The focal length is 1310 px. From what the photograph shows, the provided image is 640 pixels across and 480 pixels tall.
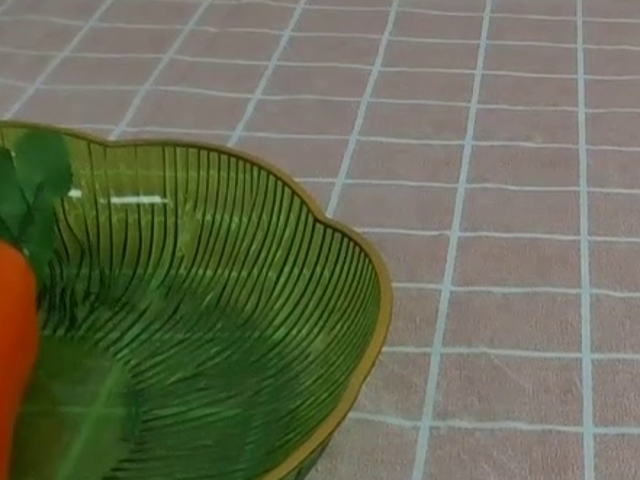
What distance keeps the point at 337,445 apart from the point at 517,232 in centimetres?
13.9

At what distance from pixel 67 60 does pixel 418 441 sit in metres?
0.330

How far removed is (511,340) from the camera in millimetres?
414

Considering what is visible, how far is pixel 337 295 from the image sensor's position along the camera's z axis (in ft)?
1.253

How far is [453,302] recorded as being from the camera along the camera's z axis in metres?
0.436

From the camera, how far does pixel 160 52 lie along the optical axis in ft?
2.104

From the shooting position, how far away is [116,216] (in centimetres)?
45.0

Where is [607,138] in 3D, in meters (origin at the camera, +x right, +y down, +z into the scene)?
(0.118, -0.043, 0.542)

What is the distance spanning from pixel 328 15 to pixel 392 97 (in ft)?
0.349

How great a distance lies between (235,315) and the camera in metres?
0.407

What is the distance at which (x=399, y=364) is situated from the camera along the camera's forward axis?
40.6 cm

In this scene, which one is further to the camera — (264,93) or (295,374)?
(264,93)

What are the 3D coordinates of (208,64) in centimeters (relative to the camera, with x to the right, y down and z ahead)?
(-4.9, -7.9, 62.9)

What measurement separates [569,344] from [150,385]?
0.421 feet

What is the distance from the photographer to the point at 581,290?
43.9 cm

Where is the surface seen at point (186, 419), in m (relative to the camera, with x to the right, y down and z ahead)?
(-0.037, 0.051, 0.379)

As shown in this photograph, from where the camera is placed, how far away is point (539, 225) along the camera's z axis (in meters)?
0.481

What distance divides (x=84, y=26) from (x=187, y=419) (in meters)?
0.340

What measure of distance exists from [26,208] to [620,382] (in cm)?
19.2
